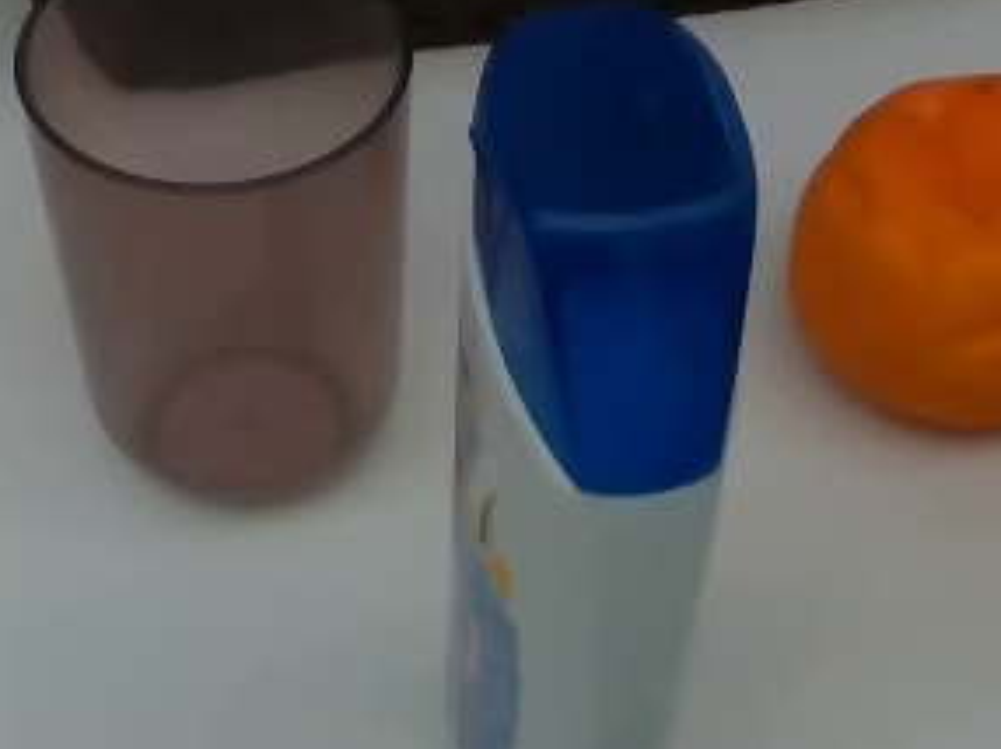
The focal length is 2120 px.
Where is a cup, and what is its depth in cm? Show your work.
Location: (211, 78)
Endpoints: (56, 253), (404, 172)
Span in the image = √((404 - 56)² + (253 - 172)²) = 357 px
True span ≈ 6.5 cm
Distance = focal length × true span / span in the image = 2120 × 6.5 / 357 = 38.6 cm
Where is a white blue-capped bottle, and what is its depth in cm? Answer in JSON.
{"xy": [610, 243], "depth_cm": 25.4}
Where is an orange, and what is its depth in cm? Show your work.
Location: (981, 236)
Endpoints: (981, 78), (981, 428)
Span in the image = 428 - 78 = 350 px
True span ≈ 7.2 cm
Distance = focal length × true span / span in the image = 2120 × 7.2 / 350 = 43.6 cm
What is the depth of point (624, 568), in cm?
28.7
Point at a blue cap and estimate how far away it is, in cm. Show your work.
Location: (610, 131)
Endpoints: (614, 5), (614, 495)
Span in the image = 495 - 5 = 490 px
True span ≈ 6.3 cm
Distance = focal length × true span / span in the image = 2120 × 6.3 / 490 = 27.3 cm
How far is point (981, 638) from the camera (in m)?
0.419
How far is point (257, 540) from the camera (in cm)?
43.4
